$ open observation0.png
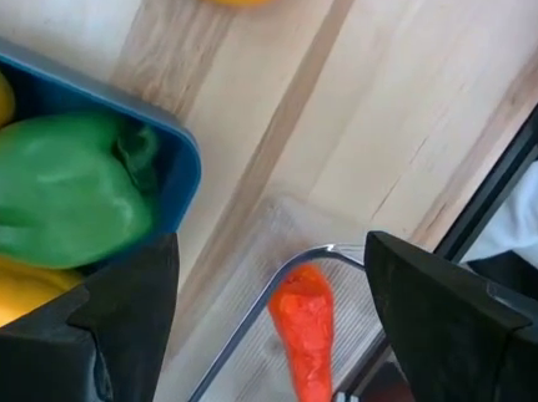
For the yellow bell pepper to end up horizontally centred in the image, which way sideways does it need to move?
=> right
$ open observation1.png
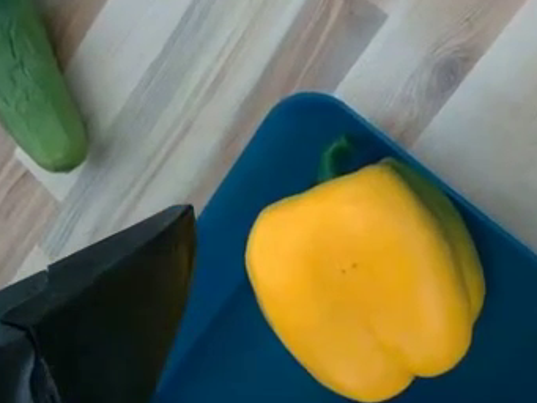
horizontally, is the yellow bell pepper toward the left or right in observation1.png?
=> right
